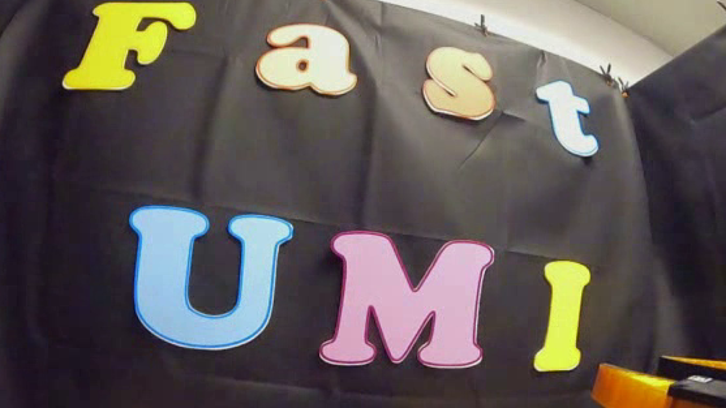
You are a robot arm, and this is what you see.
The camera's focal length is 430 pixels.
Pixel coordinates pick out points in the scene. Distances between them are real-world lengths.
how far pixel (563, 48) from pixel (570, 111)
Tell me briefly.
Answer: Looks like 26.5 centimetres.
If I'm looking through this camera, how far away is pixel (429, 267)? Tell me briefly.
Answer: Maybe 84.6 centimetres.
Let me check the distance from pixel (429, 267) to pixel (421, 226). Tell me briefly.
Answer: My estimate is 10.0 centimetres.
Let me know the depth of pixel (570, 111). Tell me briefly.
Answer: About 104.3 centimetres from the camera.
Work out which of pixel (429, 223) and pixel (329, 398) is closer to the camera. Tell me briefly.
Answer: Pixel (329, 398) is nearer.
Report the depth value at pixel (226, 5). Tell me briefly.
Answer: Maybe 92.7 centimetres.
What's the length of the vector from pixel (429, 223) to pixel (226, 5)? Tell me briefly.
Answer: That's roughly 79.4 centimetres.
